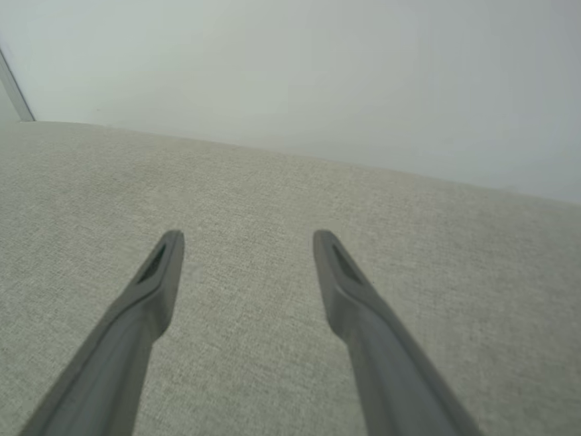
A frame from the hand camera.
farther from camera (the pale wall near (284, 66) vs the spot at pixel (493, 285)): The pale wall near (284, 66).
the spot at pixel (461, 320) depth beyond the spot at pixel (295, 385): 0.03 m.
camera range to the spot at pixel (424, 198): 0.29 m.
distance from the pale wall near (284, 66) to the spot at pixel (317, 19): 0.07 m.
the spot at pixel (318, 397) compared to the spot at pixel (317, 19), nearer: The spot at pixel (318, 397).
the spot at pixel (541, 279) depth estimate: 0.21 m.
